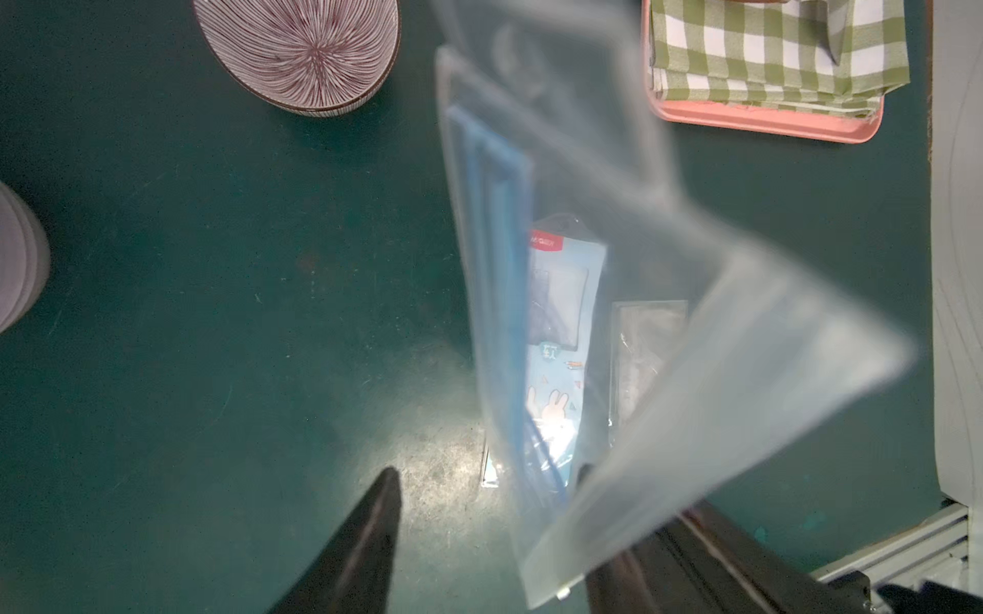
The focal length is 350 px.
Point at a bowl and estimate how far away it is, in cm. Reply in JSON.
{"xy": [297, 47], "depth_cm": 22.7}
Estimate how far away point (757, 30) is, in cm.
33.9
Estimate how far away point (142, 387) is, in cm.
24.3
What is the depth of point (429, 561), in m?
0.302
